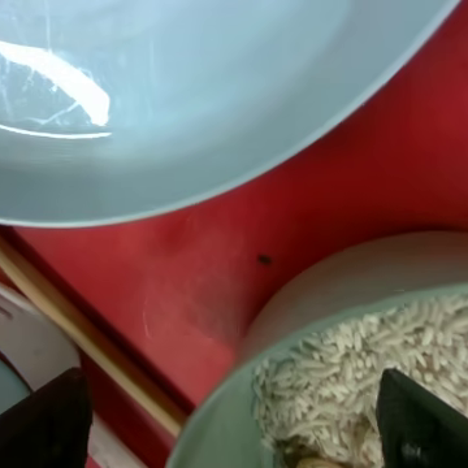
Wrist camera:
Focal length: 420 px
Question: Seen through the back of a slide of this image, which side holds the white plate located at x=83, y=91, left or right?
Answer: right

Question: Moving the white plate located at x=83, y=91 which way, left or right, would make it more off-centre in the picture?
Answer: left

